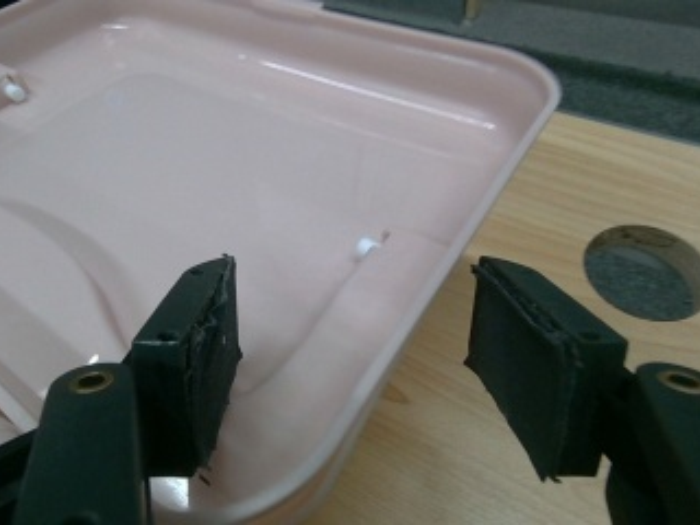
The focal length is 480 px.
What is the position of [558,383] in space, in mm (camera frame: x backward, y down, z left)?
(-72, 18, -31)

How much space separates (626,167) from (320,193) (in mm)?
173

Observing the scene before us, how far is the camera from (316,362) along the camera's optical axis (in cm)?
8.9

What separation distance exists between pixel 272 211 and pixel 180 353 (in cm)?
9.9

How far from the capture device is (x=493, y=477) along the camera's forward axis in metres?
0.17

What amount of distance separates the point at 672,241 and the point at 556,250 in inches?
2.00

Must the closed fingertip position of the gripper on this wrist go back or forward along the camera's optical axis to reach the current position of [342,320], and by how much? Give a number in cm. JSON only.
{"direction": "back", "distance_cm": 1.9}

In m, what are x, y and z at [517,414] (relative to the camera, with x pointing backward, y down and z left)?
(-0.085, 0.026, -0.029)

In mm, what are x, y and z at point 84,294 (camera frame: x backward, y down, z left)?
(-116, 8, 67)

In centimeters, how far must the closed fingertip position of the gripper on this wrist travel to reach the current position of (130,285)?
6.5

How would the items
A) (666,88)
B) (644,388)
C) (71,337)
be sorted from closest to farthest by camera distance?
(644,388), (71,337), (666,88)

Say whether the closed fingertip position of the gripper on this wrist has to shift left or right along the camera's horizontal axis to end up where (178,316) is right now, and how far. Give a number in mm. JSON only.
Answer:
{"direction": "left", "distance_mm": 27}

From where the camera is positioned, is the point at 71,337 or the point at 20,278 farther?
the point at 20,278

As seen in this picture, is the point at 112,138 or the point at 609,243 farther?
the point at 609,243

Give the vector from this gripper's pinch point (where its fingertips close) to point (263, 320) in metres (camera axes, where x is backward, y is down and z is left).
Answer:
(-0.011, 0.009, 0.023)

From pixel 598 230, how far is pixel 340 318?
17.8 centimetres

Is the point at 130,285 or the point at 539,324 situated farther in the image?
the point at 130,285

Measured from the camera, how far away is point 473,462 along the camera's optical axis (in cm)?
17.8

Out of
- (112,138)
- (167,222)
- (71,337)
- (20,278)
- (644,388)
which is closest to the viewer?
(644,388)

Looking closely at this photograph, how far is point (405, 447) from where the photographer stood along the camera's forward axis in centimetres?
18.3

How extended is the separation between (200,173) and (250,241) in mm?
39

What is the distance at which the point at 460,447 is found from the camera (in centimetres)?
18.1

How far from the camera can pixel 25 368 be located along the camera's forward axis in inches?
3.75

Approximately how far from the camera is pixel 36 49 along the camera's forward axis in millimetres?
198

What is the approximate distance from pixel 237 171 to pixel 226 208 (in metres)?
0.02

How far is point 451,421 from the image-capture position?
0.19m

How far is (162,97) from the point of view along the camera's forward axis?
0.19 meters
